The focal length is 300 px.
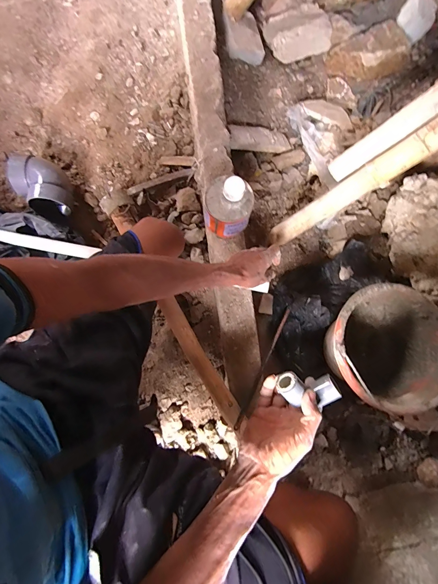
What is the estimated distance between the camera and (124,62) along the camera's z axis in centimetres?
85.0

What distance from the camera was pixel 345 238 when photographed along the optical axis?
2.622ft

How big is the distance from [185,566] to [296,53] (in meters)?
1.18

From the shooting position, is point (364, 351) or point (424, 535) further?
point (364, 351)

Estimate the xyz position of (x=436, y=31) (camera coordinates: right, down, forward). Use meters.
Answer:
(0.623, -0.748, 0.851)

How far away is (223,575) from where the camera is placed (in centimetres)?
33.1

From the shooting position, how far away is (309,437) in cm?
37.1

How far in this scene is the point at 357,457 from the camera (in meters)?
0.67

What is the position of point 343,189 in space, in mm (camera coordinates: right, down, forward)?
(250, -206, 594)

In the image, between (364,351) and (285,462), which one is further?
(364,351)

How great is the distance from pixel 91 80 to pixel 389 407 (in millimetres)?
1075

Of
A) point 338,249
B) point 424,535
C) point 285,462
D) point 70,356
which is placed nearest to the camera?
point 285,462

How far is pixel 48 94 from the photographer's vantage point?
833 millimetres

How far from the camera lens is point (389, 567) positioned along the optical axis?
0.42 meters

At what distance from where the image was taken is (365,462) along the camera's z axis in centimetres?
66.3

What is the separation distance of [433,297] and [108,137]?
0.93 m

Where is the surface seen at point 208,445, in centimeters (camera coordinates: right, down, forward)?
(-2.3, 33.1, 63.8)

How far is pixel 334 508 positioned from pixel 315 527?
5.0 cm

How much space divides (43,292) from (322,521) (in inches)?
17.77

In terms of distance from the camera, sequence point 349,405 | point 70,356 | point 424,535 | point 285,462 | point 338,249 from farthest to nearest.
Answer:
point 338,249 > point 349,405 > point 424,535 > point 70,356 > point 285,462

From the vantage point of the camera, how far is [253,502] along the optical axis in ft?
1.19

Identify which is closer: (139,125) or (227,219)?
(227,219)

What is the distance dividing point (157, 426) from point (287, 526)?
34.4 centimetres
